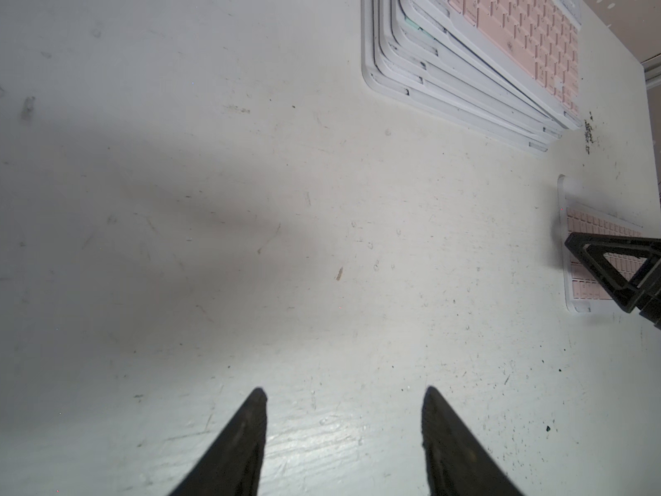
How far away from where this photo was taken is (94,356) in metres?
0.115

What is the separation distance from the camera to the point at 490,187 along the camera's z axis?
9.87 inches

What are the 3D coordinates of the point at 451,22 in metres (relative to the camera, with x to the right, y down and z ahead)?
(0.083, -0.144, 0.183)

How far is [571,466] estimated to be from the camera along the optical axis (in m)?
0.272

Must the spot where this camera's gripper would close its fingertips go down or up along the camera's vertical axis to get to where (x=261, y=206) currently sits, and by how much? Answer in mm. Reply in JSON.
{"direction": "up", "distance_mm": 70}

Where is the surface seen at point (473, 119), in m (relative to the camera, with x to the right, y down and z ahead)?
(0.129, -0.108, 0.241)

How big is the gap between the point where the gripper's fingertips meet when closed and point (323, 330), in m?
0.069

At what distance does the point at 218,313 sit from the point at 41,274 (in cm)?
6.5

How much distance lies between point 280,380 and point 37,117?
0.490 ft

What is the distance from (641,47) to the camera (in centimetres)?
49.9

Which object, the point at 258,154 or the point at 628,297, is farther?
the point at 628,297

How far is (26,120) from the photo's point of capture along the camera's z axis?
11.2 cm

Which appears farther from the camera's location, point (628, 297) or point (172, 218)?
point (628, 297)

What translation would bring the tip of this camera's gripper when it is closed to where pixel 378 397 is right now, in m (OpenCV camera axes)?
(0.027, 0.040, 0.081)

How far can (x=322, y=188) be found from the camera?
16.9cm

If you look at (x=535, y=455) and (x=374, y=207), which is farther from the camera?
(x=535, y=455)

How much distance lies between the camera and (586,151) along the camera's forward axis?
35.9 cm

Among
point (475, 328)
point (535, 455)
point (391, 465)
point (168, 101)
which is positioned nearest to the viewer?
point (168, 101)

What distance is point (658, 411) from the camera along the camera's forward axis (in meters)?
0.386

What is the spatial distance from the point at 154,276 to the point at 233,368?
0.055 m

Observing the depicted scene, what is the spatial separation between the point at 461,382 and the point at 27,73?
29.1cm

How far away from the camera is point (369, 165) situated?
7.37 inches

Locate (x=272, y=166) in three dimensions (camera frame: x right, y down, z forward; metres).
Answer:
(-0.032, -0.042, 0.154)

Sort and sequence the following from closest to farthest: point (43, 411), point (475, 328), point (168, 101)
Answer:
1. point (43, 411)
2. point (168, 101)
3. point (475, 328)

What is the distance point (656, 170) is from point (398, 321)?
0.732m

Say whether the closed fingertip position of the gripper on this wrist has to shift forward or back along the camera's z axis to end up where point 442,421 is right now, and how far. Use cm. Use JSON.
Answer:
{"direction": "back", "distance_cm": 2.0}

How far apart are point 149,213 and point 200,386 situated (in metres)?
0.077
